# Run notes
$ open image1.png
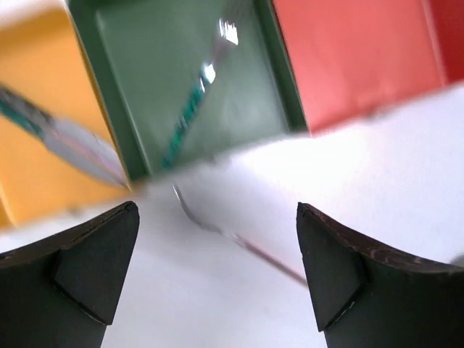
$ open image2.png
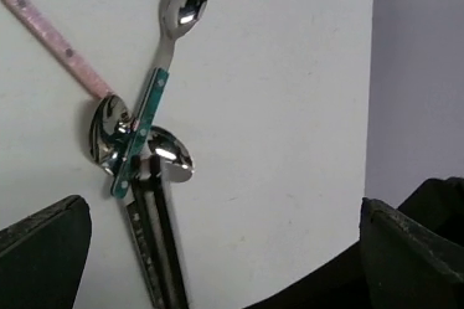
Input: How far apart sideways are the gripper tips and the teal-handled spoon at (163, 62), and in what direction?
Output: Left: 0.065 meters
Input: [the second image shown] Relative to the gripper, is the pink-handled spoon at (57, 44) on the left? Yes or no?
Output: Yes
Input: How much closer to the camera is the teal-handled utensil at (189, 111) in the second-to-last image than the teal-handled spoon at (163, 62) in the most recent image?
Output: 0.104 meters
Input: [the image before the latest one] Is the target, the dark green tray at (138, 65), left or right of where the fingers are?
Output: Left
